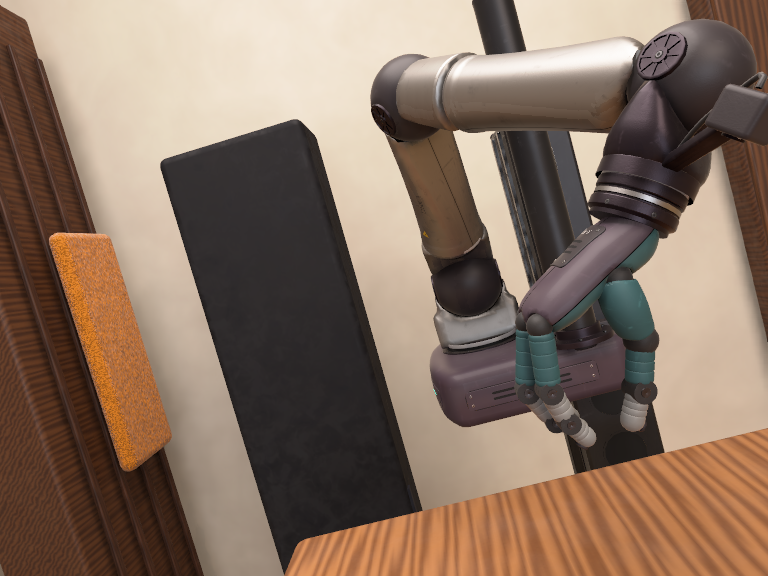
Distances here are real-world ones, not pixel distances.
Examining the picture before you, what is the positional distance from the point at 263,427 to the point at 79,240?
2.619 feet

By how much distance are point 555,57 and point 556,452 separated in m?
1.76

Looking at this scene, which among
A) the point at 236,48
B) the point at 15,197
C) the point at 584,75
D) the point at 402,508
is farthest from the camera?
the point at 236,48

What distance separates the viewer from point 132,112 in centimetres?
194.0

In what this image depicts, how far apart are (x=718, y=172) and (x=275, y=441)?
1650 millimetres

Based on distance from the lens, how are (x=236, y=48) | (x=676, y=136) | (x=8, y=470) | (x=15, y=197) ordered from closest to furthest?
(x=676, y=136)
(x=8, y=470)
(x=15, y=197)
(x=236, y=48)

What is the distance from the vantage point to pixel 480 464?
1.97m

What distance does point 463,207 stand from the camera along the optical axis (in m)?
0.77

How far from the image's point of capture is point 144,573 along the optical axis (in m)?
1.61

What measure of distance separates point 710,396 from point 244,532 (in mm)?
1734

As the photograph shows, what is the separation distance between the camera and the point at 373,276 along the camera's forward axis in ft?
6.34

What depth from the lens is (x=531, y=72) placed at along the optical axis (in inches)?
17.78

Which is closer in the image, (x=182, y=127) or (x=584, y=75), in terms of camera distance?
(x=584, y=75)

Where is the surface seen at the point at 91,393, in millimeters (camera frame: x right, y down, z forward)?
(-841, 303, 1581)

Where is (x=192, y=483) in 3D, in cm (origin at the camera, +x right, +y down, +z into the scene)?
(-71.0, 72.5, 204.0)

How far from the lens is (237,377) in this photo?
129.0 centimetres

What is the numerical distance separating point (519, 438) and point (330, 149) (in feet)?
3.98

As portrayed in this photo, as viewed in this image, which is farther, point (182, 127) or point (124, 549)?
point (182, 127)

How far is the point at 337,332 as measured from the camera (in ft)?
4.16

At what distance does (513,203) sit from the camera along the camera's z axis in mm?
894

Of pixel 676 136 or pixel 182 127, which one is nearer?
pixel 676 136

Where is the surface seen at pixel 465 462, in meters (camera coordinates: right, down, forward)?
(0.292, 0.624, 1.968)

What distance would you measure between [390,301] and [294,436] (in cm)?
74.8
